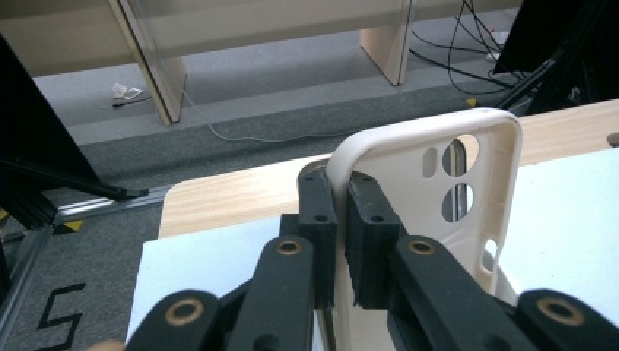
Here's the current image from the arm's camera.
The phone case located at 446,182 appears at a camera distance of five inches.
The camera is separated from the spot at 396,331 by three inches.
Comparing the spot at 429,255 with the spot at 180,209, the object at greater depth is the spot at 180,209.
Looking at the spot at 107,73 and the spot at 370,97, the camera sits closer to the spot at 370,97.
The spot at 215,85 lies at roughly seventy-four inches from the camera.
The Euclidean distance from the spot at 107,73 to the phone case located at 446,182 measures ninety-eight inches.
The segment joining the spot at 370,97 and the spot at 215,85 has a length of thirty-six inches.
